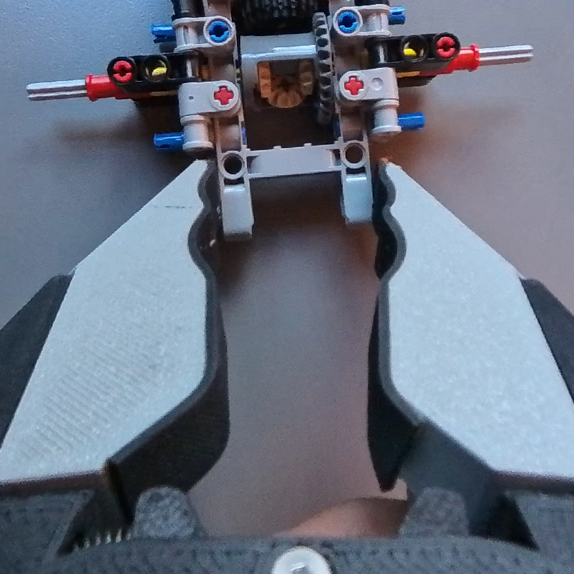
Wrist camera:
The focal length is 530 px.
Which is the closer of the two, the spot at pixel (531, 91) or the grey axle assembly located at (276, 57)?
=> It looks like the grey axle assembly located at (276, 57) is nearer.
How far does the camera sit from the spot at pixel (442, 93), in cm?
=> I'd say 15.4 cm.
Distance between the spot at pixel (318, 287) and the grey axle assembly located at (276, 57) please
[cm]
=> Estimated: 6.6 cm.
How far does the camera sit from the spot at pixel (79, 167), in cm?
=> About 14.8 cm from the camera.
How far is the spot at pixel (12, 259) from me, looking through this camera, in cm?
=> Roughly 15.0 cm from the viewpoint.
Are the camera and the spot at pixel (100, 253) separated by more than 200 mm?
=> No.
